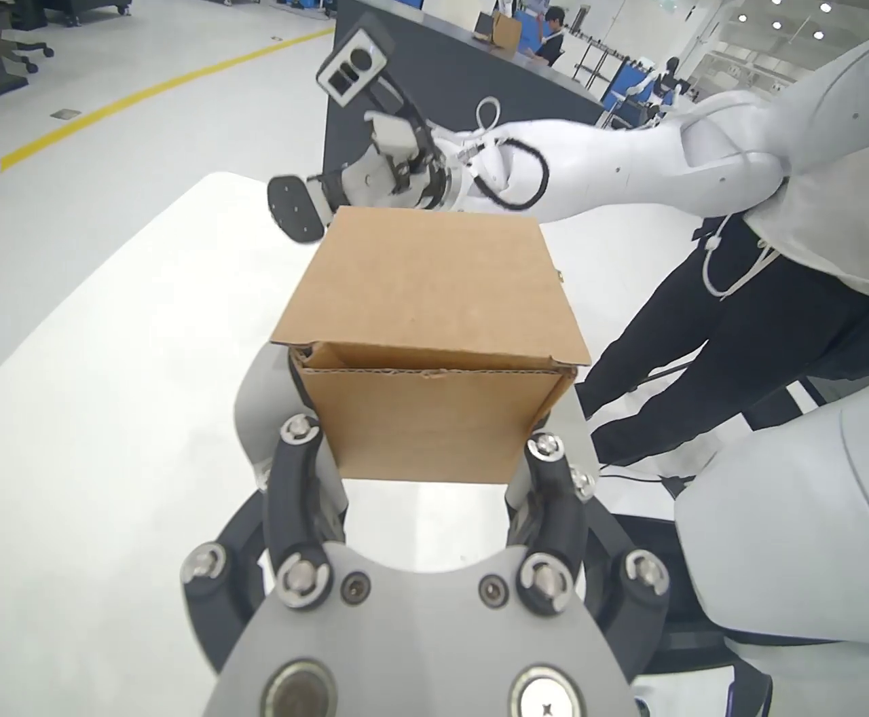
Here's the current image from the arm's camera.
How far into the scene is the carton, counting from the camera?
About 10.2 cm.
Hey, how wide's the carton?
About 8.6 cm.
